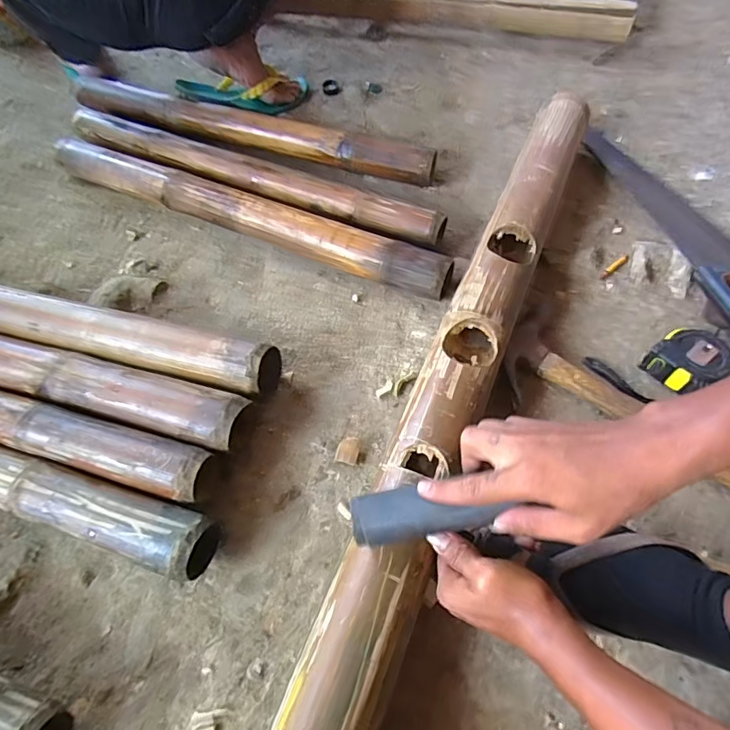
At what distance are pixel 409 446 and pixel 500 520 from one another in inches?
4.66

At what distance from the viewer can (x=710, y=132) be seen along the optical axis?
0.830 meters

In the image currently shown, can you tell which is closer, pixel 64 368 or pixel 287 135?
pixel 64 368

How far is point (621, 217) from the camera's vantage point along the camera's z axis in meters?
0.722

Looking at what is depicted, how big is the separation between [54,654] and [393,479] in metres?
0.355

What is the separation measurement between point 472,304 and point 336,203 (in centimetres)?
28.1

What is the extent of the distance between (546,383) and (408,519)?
29.2 centimetres

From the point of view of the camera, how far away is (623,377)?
58.8 cm

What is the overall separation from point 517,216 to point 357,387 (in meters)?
0.292

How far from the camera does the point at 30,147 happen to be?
2.802ft

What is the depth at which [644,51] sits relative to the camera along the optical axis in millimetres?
989

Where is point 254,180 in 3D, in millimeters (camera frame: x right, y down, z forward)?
(-166, -276, 732)

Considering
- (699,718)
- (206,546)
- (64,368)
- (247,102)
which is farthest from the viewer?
(247,102)

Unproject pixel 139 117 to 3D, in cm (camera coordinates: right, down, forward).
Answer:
(-38.6, -42.4, 83.6)

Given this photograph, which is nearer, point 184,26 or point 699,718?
point 699,718

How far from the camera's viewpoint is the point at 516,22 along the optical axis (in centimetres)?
98.8

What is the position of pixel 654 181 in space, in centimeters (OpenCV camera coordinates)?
(45.2, -28.7, 76.3)

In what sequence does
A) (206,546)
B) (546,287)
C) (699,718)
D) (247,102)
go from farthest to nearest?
(247,102) > (546,287) > (206,546) > (699,718)

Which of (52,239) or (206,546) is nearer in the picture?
(206,546)

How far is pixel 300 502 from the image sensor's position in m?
0.505

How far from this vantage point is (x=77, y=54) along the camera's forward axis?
29.62 inches

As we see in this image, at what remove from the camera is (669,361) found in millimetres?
558

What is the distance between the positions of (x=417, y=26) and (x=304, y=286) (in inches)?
28.47
